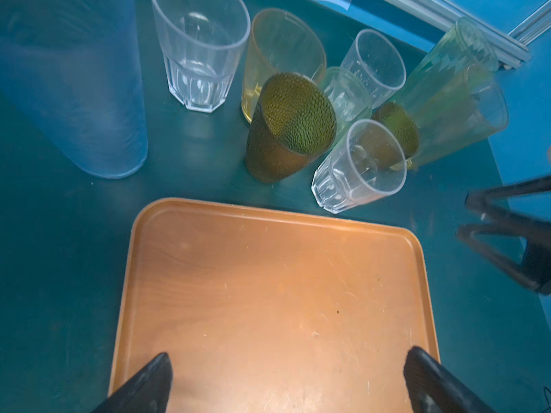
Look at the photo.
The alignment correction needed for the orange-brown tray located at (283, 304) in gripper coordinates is 0.2 cm left and 9.9 cm down.
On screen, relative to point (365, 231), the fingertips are lower.
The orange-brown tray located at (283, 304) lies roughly 16.4 cm from the fingertips.
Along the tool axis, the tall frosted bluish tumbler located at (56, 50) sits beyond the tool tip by 6.2 cm.
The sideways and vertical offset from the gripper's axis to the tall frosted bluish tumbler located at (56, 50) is 9.9 cm left and 10.7 cm up.
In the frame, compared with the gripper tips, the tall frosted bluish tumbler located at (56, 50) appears higher.
